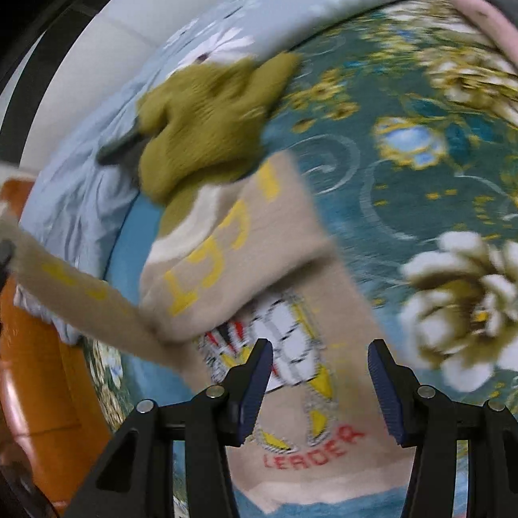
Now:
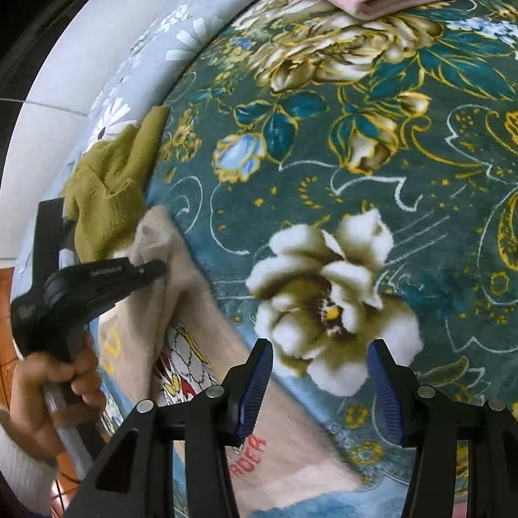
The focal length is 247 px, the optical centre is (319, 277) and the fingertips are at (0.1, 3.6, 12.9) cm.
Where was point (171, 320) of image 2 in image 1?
[274, 285]
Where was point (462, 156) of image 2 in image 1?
out of view
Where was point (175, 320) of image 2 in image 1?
[280, 286]
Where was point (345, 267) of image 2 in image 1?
[502, 281]
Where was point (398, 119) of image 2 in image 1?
out of view
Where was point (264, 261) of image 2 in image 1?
[429, 252]
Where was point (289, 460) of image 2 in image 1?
[387, 453]
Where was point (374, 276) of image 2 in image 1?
out of view
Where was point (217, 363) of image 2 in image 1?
[336, 344]
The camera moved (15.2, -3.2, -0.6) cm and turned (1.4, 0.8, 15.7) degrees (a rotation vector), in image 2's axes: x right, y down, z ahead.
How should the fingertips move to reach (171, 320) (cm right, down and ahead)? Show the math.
Match in image 1: (274, 285)
Lens distortion: too large to triangulate
Depth: about 28.2 cm
Right of the camera: about -19.6 cm
Down from the camera: about 5.7 cm
From the fingertips = (right, down, depth) - fingertips = (-19.6, 5.7, 28.2) - (0.1, 3.6, 12.9) = (-19.7, 2.1, 15.3) cm
Would the fingertips close on that exact spot? no
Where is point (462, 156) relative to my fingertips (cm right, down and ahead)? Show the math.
Match in image 1: out of view, so can't triangulate
Depth: about 16.0 cm
Right of the camera: about 11.9 cm
Down from the camera: about -9.9 cm
From the fingertips = (right, down, depth) - fingertips = (11.9, -9.9, 16.0) - (0.1, 3.6, 12.9) = (11.8, -13.5, 3.1) cm
Would the fingertips close on that exact spot? no
